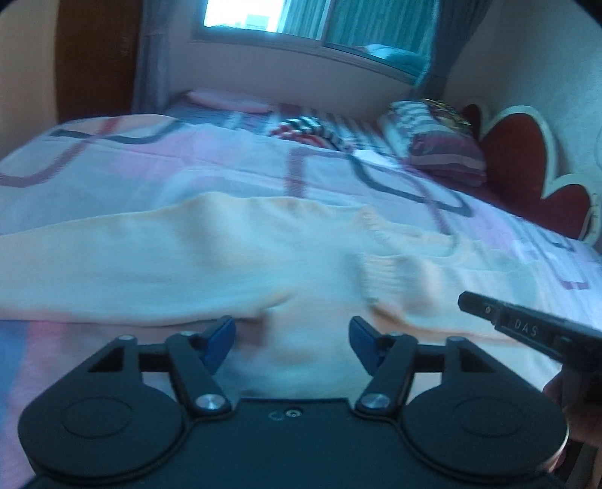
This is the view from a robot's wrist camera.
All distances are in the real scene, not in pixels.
Prompt: need distance the spot at pixel (135, 57) to the spot at pixel (310, 286)
A rough figure will do. Tell me briefly.
Response: Roughly 2040mm.

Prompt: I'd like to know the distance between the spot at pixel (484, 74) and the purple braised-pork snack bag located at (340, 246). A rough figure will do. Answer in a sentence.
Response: There isn't a purple braised-pork snack bag in this view.

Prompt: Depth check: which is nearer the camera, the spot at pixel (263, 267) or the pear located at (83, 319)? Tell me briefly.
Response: I don't see a pear.

Prompt: What's the distance to the cream sweater located at (181, 263) from the camera position? A rough figure will do. Tell me briefly.
Response: It's roughly 218mm from the lens.

Prompt: Find the depth of the patterned bedspread located at (233, 169). A rough figure will do. Tell me briefly.
Response: 353mm, roughly.

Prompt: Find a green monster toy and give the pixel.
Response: I don't see any green monster toy in this image.

Prompt: Find the distance between the spot at pixel (64, 276) and the camera. A rough figure will do. Tell me briefly.
Response: The camera is 172mm from the spot at pixel (64, 276).

